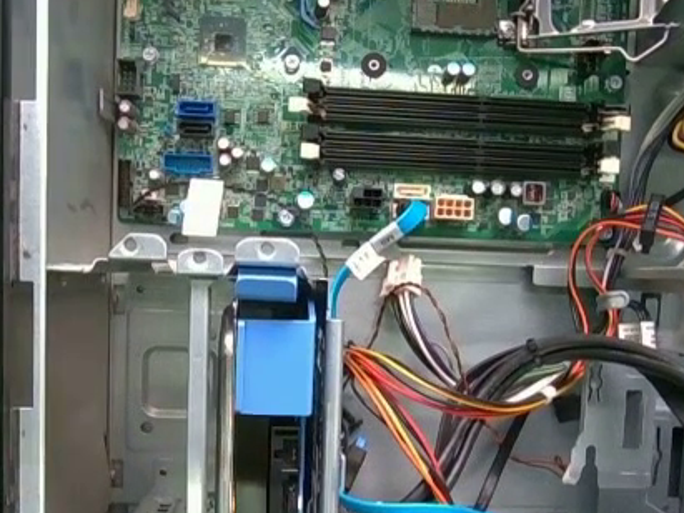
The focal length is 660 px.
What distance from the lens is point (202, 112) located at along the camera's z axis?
311 mm

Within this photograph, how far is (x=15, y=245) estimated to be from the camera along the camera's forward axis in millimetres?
161

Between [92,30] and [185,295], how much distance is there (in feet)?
0.408

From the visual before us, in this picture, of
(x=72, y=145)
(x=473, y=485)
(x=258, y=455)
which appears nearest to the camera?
(x=258, y=455)

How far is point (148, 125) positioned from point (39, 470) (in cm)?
19.1

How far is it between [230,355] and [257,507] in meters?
0.044

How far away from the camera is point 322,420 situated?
18.8cm

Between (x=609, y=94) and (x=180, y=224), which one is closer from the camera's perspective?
(x=180, y=224)

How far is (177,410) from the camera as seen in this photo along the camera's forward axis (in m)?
0.325

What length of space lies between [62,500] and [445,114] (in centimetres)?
23.4

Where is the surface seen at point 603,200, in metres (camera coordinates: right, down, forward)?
(0.128, -0.027, 0.327)

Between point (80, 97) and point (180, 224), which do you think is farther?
point (180, 224)

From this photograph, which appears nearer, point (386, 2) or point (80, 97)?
point (80, 97)

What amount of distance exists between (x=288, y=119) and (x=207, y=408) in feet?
0.576

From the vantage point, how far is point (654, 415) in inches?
11.54

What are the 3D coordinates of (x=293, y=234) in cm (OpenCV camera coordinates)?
(-2.4, -1.0, 32.2)

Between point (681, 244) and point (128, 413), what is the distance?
0.274m

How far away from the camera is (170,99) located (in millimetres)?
314

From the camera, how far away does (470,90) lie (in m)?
0.326

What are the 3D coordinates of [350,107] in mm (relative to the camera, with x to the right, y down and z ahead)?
(4, -69, 316)

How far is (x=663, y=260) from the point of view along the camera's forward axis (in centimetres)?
30.2

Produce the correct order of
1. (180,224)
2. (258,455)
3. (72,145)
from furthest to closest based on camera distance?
1. (180,224)
2. (72,145)
3. (258,455)

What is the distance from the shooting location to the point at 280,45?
12.55 inches
